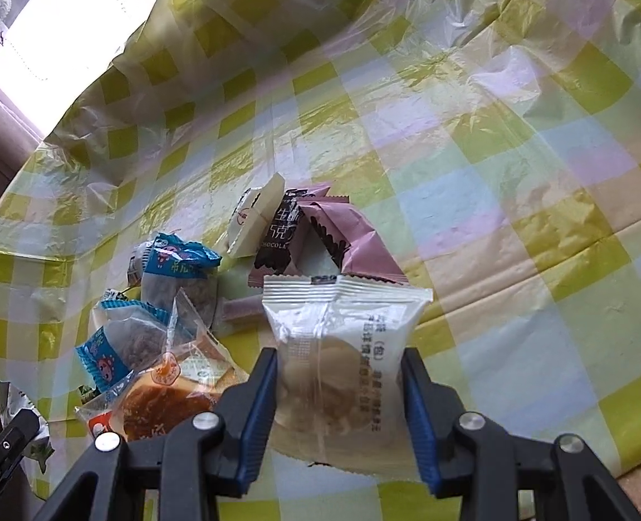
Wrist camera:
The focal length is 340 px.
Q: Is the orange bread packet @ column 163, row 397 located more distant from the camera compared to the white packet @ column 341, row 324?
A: Yep.
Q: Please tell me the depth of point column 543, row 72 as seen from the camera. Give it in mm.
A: Roughly 212 mm.
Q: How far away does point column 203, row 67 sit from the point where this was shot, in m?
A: Its depth is about 0.467 m.
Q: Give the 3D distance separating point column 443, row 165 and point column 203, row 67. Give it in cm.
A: Approximately 44.3 cm.
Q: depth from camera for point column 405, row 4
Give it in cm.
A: Somewhere near 33.7 cm.
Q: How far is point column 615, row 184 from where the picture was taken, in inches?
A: 5.9 in or so.
